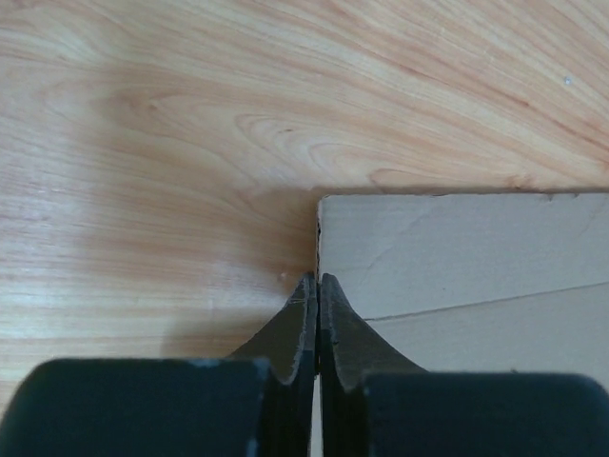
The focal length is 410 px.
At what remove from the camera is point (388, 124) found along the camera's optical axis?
174 mm

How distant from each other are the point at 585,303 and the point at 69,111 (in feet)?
0.984

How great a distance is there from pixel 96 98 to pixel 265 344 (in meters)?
0.098

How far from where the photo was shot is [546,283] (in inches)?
9.46

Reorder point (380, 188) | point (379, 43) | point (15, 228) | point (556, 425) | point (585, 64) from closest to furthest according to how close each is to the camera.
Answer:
point (556, 425)
point (15, 228)
point (379, 43)
point (380, 188)
point (585, 64)

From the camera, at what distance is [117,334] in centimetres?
16.0

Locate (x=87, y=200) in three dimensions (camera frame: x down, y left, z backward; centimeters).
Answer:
(-0.9, 7.3, -14.0)

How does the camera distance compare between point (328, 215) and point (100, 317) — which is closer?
point (100, 317)

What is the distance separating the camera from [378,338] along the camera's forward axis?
3.49 inches

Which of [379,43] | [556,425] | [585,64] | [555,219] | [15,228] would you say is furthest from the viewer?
[555,219]

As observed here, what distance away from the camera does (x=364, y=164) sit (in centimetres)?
17.6

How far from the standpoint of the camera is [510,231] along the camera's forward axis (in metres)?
0.219

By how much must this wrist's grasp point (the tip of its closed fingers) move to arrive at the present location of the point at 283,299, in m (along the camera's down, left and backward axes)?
(0.013, 0.015, -0.034)

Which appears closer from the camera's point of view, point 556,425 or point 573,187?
point 556,425

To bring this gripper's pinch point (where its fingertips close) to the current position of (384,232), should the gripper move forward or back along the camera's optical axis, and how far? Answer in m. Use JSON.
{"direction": "forward", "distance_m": 0.040}

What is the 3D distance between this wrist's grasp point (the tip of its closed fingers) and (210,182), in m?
0.054

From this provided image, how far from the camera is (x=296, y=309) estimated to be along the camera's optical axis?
106 mm

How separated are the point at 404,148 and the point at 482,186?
0.055 m

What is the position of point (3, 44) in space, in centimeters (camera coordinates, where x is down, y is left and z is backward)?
(-5.2, 8.5, -11.9)

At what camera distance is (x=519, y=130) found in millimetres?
203

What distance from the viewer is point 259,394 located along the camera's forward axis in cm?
3.2

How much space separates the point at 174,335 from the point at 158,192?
0.196 feet

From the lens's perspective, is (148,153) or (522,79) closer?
(148,153)

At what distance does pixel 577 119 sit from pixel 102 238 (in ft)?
0.783

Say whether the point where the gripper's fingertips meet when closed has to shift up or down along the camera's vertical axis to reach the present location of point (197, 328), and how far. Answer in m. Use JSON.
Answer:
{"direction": "down", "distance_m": 0.023}

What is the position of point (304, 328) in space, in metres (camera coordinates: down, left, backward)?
(0.023, 0.000, -0.094)
